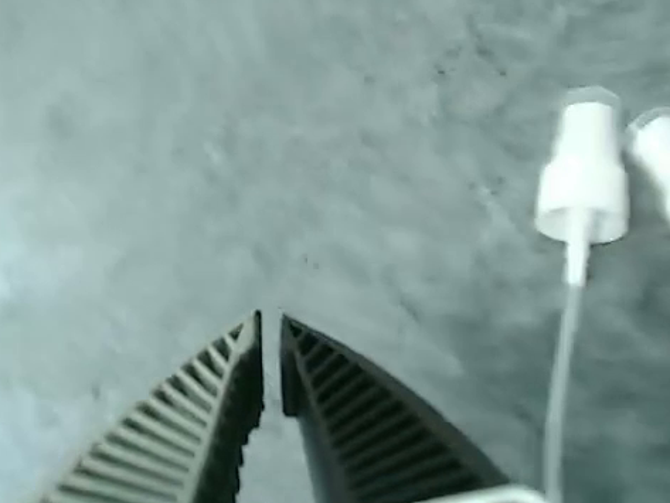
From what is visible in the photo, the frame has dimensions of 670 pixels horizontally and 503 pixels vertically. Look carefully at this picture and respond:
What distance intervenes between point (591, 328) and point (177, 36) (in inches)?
7.49

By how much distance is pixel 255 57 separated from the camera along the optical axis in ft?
0.770

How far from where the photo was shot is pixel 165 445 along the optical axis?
90 mm

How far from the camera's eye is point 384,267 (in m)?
0.186

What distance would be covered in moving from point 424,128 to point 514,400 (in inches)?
3.38

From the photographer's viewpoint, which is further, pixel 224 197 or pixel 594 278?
pixel 224 197

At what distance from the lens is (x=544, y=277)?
0.558ft

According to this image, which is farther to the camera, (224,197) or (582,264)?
(224,197)

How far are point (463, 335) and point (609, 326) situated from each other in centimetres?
3.6

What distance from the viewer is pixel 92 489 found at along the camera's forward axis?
0.082 metres

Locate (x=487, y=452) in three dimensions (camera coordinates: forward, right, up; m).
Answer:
(0.158, 0.037, -0.049)

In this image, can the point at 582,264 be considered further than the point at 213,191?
No

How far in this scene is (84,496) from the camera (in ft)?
0.271

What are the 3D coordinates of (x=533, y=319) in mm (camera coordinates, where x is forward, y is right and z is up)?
(167, 51, -18)

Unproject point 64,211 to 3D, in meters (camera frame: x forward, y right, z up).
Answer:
(0.239, -0.102, 0.015)

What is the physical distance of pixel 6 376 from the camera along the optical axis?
0.219m

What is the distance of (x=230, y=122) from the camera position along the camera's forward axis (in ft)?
0.744

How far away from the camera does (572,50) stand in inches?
7.52

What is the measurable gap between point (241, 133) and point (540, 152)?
0.332 ft

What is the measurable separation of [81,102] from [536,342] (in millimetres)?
200
